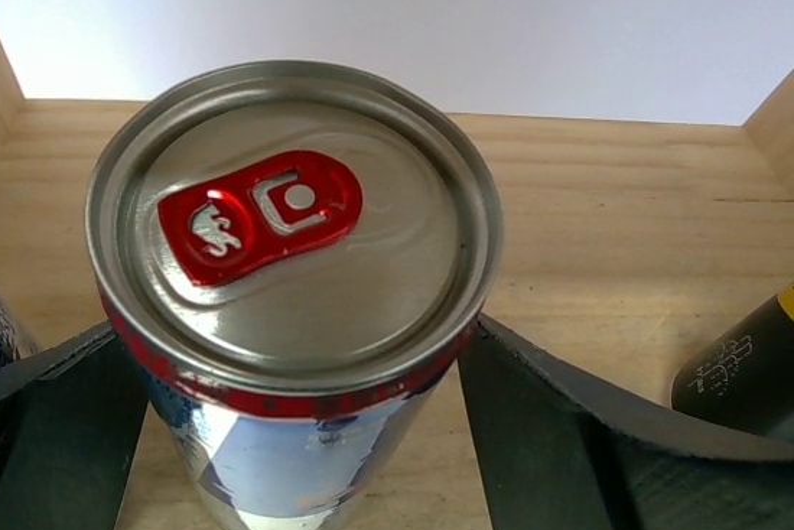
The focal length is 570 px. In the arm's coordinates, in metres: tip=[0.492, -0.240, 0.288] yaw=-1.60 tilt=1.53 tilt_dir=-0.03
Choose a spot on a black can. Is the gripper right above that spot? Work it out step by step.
Black can: pixel (738, 383)
Spot straight below the gripper: (307, 320)
Gap right in the image ≈ 0.132 m
Gap up in the image ≈ -0.004 m
Image right, in the arm's axes = (cos(yaw), sin(yaw)) = (cos(-1.60), sin(-1.60)) = (-0.029, -1.000)
Image up, in the arm's axes = (-sin(yaw), cos(yaw)) = (1.000, -0.029)
Move = gap right × image right + gap up × image up = 0.132 × (-0.029, -1.000) + (-0.004) × (1.000, -0.029) = (-0.008, -0.132) m
Target = tip + move = (0.492, -0.240) + (-0.008, -0.132) = (0.484, -0.372) m
Length of the move = √((-0.008)² + (-0.132)²) = 0.132 m
Lined up (within 0.02 m)? 0.132 ≥ 0.02, so no
